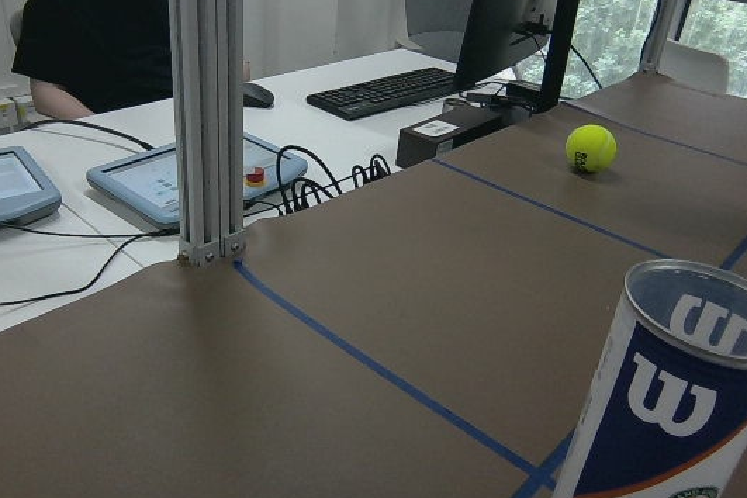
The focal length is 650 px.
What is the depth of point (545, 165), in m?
0.965
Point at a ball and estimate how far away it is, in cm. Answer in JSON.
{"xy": [590, 142], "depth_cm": 93.0}
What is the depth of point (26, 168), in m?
1.024
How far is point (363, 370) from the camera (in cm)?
55.6
